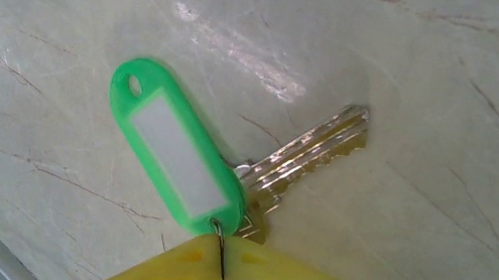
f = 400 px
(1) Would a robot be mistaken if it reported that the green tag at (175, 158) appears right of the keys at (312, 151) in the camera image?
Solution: yes
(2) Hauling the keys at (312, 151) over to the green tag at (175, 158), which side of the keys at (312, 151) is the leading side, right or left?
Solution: left
